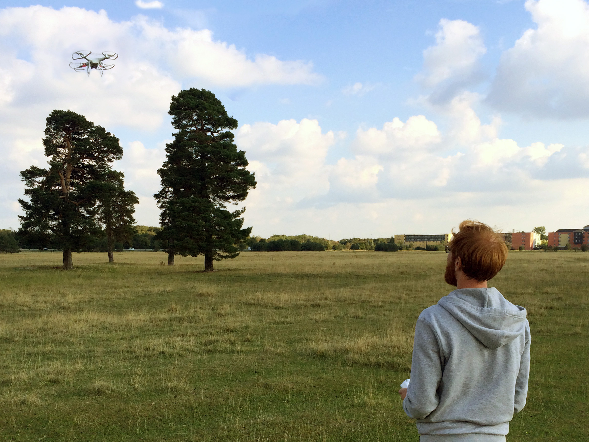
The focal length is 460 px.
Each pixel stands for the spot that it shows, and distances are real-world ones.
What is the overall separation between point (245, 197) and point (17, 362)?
24.7m

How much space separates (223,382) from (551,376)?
5360mm

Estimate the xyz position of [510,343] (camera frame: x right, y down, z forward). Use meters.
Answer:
(0.97, 0.55, 2.05)

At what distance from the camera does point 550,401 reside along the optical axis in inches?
248

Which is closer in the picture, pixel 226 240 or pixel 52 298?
pixel 52 298

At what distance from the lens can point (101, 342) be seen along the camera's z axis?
395 inches

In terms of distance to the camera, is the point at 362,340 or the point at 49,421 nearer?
the point at 49,421

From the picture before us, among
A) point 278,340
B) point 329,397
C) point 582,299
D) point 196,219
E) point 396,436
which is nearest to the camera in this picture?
point 396,436

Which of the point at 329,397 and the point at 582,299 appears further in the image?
the point at 582,299

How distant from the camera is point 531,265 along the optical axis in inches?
1607

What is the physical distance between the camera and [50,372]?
7.45 metres

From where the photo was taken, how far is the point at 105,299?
1834cm

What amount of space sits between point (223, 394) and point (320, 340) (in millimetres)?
3973

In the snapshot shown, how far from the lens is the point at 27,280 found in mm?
25514

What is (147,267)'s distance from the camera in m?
38.2

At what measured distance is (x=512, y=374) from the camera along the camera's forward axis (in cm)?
206

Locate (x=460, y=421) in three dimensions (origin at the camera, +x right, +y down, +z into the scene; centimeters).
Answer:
(73, 88, 200)

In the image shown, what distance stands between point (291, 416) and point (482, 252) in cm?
442

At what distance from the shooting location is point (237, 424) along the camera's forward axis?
533 centimetres

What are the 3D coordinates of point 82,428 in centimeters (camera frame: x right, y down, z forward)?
(-247, 242, 534)

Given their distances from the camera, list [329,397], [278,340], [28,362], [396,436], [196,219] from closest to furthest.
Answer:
[396,436]
[329,397]
[28,362]
[278,340]
[196,219]

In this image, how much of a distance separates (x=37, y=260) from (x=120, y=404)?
54769 millimetres

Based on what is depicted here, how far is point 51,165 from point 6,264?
1968 cm
